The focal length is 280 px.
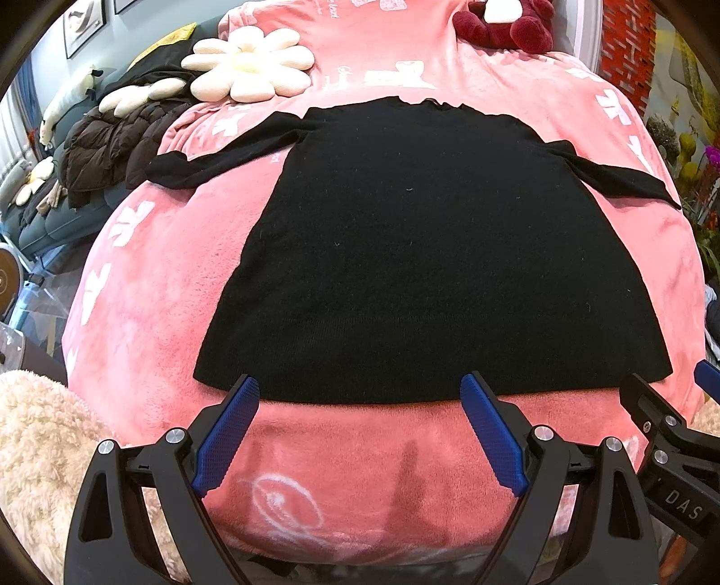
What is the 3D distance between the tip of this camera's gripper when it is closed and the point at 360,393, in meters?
0.043

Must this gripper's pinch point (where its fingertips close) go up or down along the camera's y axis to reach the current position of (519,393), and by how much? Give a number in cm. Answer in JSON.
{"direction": "down", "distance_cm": 2.7}

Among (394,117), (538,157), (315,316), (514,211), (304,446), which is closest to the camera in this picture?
(304,446)

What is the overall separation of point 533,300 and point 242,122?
2.550 feet

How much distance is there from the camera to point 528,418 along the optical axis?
0.152m

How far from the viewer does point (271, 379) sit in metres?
0.173

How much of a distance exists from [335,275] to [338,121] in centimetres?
30.4

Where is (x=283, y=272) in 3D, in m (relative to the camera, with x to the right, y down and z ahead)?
(-0.061, -0.022, 0.210)

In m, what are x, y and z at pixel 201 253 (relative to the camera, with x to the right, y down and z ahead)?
(-0.170, -0.051, 0.257)

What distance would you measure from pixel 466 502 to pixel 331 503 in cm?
8.3

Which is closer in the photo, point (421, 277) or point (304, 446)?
point (304, 446)

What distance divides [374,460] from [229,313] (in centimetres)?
14.6

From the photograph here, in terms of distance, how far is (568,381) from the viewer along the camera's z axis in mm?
157

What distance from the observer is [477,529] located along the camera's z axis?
0.384 ft

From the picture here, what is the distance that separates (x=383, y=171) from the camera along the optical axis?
0.270 meters

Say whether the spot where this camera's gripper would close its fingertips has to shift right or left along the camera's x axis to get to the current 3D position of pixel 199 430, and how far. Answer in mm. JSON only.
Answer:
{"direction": "left", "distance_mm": 52}

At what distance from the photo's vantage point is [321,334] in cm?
18.4

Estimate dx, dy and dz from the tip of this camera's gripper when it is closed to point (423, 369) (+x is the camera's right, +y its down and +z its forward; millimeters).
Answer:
(38, 8, 38)

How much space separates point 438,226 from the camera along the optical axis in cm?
22.3

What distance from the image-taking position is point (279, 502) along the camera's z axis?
0.459 feet

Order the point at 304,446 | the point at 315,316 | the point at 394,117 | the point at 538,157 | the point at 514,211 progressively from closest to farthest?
1. the point at 304,446
2. the point at 315,316
3. the point at 514,211
4. the point at 538,157
5. the point at 394,117

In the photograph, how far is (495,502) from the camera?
4.92 inches

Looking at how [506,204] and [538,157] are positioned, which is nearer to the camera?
[506,204]

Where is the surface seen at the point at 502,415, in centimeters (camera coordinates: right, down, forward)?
(4.7, 3.8, 8.1)

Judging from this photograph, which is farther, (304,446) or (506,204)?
(506,204)

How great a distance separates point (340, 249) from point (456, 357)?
11.9 centimetres

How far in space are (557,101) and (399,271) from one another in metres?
0.740
